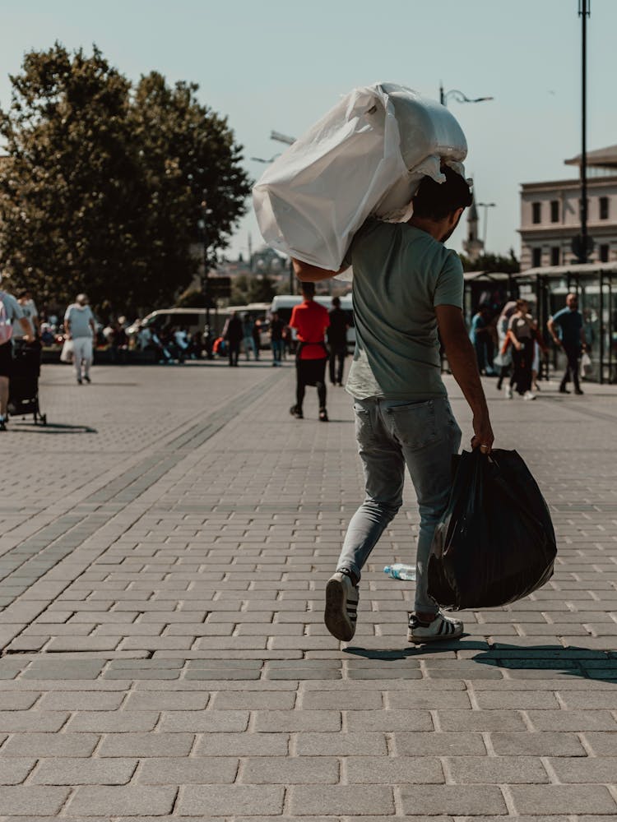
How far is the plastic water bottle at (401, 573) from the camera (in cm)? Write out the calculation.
Opposite edges: (383, 569), (415, 574)
Real span ≈ 15.1 cm
Apparent span = sqrt((415 - 383)^2 + (574 - 569)^2) = 32 px
Focal length ≈ 1340 px
Depth = focal length * real span / apparent span = 1340 * 15.1 / 32 = 632.3 cm
